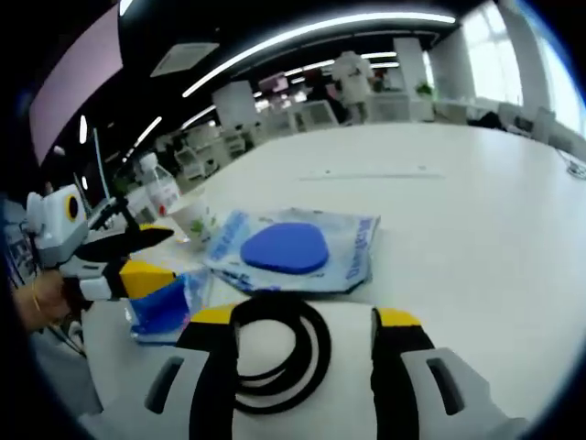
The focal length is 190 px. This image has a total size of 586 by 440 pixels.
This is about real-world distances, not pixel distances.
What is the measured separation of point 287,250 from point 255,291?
58 millimetres

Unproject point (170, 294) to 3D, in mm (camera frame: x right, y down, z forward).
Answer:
(-149, 81, 174)

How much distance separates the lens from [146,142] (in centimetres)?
378.5

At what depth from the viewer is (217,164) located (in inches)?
130.69

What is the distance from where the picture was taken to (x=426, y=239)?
18.4 cm

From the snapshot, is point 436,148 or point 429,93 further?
point 429,93

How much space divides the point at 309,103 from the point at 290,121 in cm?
75.9

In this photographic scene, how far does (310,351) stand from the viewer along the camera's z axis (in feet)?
0.404

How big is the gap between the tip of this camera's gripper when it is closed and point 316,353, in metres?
0.043

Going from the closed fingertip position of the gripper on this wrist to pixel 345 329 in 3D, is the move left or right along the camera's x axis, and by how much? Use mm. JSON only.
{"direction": "right", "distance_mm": 24}

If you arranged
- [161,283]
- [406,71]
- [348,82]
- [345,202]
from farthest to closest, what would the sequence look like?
[406,71] → [348,82] → [345,202] → [161,283]

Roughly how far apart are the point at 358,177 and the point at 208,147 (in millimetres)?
3938

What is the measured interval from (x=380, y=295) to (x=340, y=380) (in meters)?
0.081

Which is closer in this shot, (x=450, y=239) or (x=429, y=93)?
(x=450, y=239)

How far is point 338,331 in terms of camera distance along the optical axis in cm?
13.7

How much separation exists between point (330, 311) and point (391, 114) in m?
2.163

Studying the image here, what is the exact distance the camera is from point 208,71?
3052mm

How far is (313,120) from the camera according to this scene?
2130 mm

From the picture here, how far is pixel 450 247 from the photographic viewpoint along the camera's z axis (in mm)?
162

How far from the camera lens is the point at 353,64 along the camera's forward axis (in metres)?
1.741

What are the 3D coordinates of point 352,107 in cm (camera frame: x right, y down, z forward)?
(62.1, -143.6, 204.8)

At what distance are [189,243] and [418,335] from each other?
359 mm

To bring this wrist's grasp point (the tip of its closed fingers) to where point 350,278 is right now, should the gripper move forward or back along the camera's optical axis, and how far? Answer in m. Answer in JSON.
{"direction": "forward", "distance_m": 0.028}

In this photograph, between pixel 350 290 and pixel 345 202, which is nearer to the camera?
pixel 350 290

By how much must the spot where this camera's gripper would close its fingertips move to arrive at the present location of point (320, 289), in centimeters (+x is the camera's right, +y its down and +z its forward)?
(0.5, 0.1, 3.4)

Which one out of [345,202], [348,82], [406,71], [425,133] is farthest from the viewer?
[406,71]

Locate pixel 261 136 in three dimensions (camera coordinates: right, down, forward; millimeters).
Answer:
(-665, -1438, 2923)
